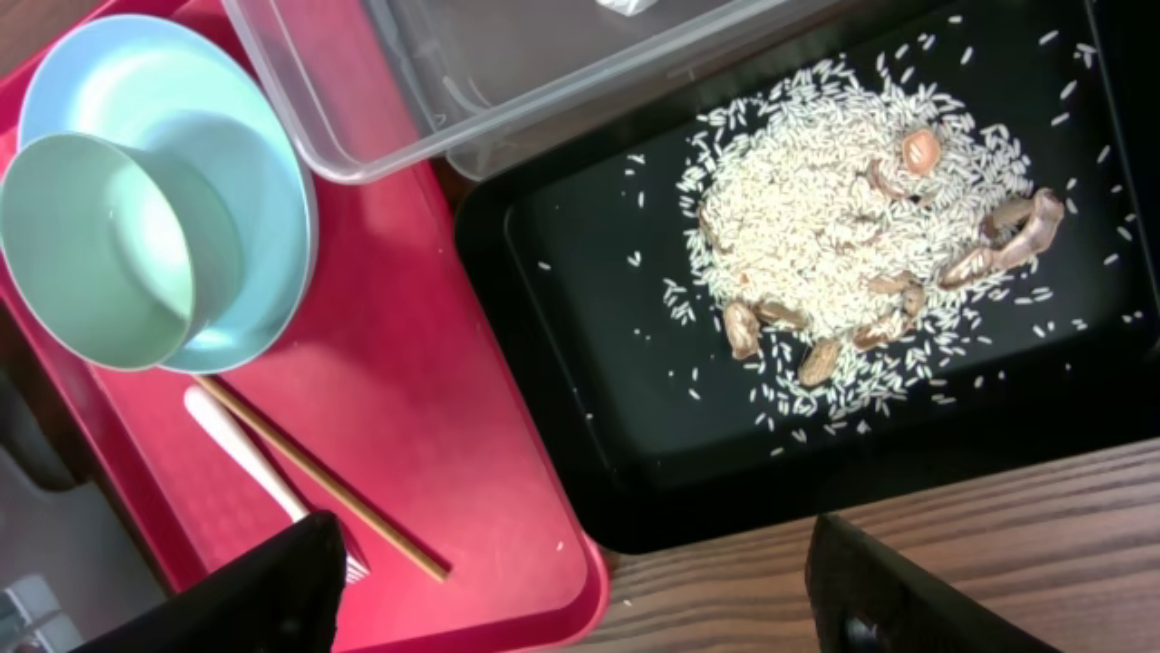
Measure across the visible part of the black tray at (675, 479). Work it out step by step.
True size ≈ 26.7 cm
Edges: (498, 334), (1148, 185)
Size in the image = √((1148 − 498)² + (334 − 185)²) = 667 px
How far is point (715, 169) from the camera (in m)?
0.259
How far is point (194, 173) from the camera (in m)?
0.300
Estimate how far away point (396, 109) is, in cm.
25.8
